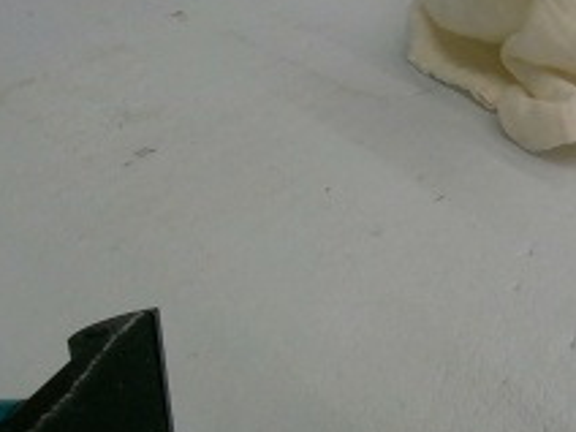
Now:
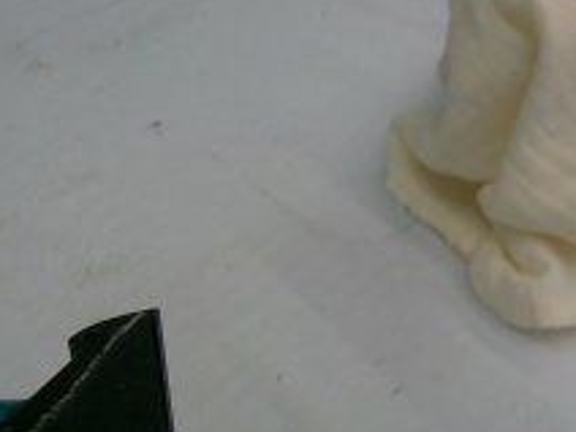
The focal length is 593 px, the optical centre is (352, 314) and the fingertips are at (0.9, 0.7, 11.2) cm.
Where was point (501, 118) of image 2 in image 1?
out of view
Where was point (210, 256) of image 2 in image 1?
[246, 105]
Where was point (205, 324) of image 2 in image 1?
[247, 153]
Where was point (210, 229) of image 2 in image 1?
[243, 87]
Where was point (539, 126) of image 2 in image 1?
out of view
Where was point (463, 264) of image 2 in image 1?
[489, 113]
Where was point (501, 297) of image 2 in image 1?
[530, 123]
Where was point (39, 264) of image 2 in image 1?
[75, 111]
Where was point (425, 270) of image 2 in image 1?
[453, 116]
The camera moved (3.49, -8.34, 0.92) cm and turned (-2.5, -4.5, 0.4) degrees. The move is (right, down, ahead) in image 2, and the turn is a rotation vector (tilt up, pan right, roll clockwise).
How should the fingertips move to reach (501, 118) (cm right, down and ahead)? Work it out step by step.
Same point in image 1: out of view, so can't triangulate
Estimated depth ≈ 22.8 cm
Right of the camera = (x - centre x) × depth / focal length = (501 - 352) × 22.8 / 593 = 5.7 cm
Down from the camera = (y - centre y) × depth / focal length = (118 - 314) × 22.8 / 593 = -7.5 cm
From the fingertips = (right, down, depth) - fingertips = (5.7, -7.5, 22.8) - (0.9, 0.7, 11.2) = (4.8, -8.2, 11.6) cm
Is that point where the fingertips would close? no
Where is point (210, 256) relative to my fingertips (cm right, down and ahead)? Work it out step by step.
Same point in image 1: (246, 105)
Lens distortion: small
Corrected for the turn = (246, 105) rotated by (2.5, 4.5, -0.4) degrees = (291, 79)
Parallax in y = 79 - 256 = -177 px
Pixels from centre = 79 - 314 = -235 px
Depth = (focal length × move down - pixels from centre × move ahead) / parallax = (593 × (-8.34) - (-235) × 0.92) / (-177) = (-4945.62 - (-216.2)) / (-177) = -4729.42 / (-177) = 26.7 cm
Right of the camera = (x - centre x) × depth / focal length = (210 - 352) × 26.7 / 593 = -6.4 cm
Down from the camera = (y - centre y) × depth / focal length = (256 - 314) × 26.7 / 593 = -2.6 cm
From the fingertips = (right, down, depth) - fingertips = (-6.4, -2.6, 26.7) - (0.9, 0.7, 11.2) = (-7.3, -3.3, 15.5) cm
Is that point where the fingertips would close? no
